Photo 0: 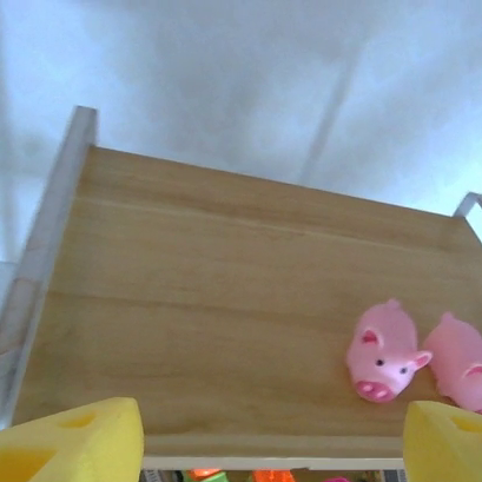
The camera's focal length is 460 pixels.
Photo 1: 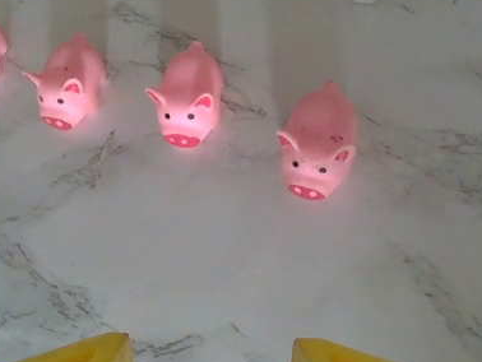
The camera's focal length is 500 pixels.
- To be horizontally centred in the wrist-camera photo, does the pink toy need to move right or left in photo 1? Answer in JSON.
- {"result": "left"}
